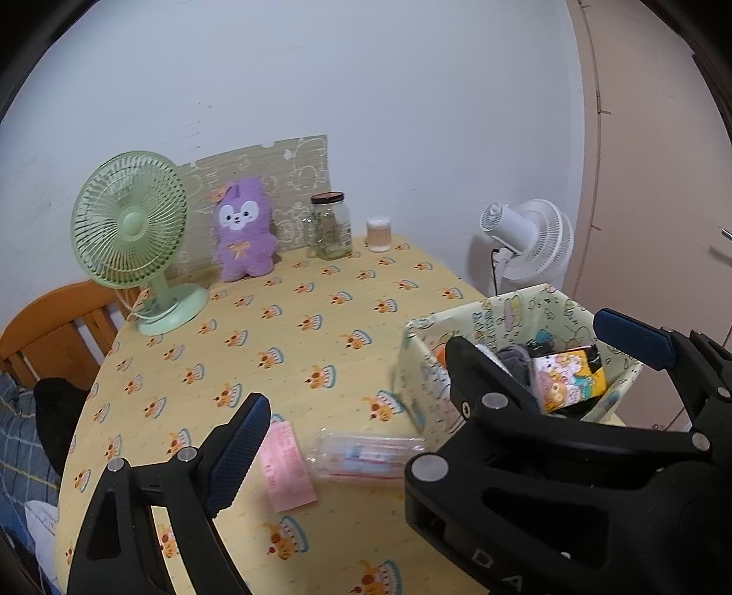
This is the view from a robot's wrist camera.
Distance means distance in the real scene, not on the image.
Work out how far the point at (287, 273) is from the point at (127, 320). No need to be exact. 0.40 m
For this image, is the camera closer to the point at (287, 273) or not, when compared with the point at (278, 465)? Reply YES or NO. NO
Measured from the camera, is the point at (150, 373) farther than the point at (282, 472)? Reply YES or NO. YES
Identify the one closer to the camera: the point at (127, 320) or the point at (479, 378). the point at (479, 378)
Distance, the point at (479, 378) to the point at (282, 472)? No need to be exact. 0.21 m
